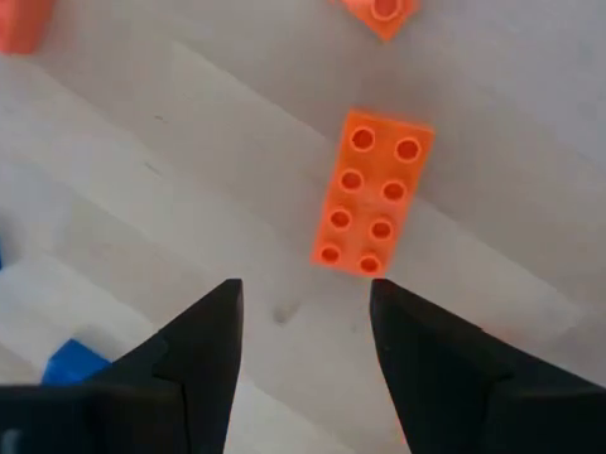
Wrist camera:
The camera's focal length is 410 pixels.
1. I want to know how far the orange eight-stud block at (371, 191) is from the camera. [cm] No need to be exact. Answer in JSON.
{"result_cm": 16}
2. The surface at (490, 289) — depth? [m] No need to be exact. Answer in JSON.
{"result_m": 0.19}
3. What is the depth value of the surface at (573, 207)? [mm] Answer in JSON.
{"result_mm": 168}
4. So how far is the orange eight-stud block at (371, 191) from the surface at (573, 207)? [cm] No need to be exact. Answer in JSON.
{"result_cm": 8}
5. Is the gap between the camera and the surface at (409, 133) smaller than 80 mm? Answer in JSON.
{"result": false}
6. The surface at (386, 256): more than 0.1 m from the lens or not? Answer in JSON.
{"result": true}
